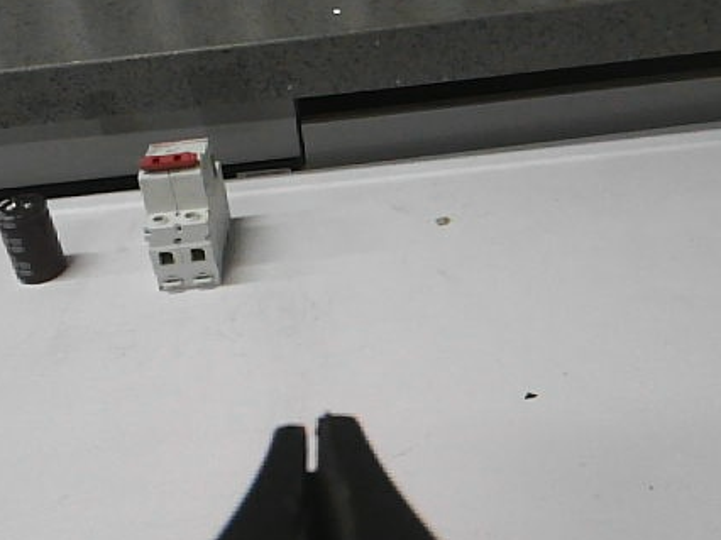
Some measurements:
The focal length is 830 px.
How wide is the small black cylinder, for grasping purposes? Tell me briefly.
Answer:
Something like 29 millimeters.
What's the real length of the small black cylinder, longest dimension? Tell me briefly.
Answer:
Around 52 millimeters, longest side.
